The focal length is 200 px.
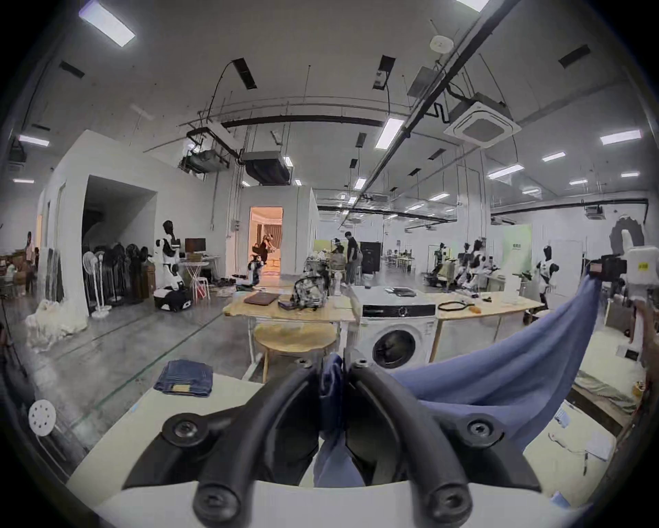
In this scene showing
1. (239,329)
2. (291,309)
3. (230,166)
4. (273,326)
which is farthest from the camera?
(230,166)

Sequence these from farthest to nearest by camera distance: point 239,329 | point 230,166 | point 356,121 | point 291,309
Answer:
point 230,166 > point 356,121 > point 239,329 > point 291,309

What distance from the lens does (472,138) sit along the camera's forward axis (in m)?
2.325

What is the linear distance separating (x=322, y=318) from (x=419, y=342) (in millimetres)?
783

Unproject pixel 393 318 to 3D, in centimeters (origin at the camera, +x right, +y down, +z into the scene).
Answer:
(44.7, 37.9, 129.5)

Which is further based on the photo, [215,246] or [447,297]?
[215,246]

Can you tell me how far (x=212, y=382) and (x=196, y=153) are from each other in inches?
219.86

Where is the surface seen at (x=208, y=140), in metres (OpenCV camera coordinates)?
(-3.484, -3.573, 4.170)

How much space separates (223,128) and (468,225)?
7.315 meters

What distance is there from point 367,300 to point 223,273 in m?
5.237

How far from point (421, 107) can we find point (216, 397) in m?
4.203

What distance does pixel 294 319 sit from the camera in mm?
1300

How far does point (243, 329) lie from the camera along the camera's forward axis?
2544 millimetres

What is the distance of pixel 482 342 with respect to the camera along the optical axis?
215.5 cm

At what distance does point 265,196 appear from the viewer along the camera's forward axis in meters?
5.995

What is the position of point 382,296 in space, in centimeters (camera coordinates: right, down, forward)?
(41.8, 25.2, 151.4)

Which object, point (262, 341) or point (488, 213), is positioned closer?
point (262, 341)

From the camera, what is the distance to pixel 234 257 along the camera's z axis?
227.47 inches

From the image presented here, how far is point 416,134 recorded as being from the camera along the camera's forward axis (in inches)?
208.16

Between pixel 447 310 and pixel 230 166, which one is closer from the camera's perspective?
pixel 447 310

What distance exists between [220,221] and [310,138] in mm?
4431

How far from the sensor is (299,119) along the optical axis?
3094 millimetres

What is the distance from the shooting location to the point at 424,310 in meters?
1.305
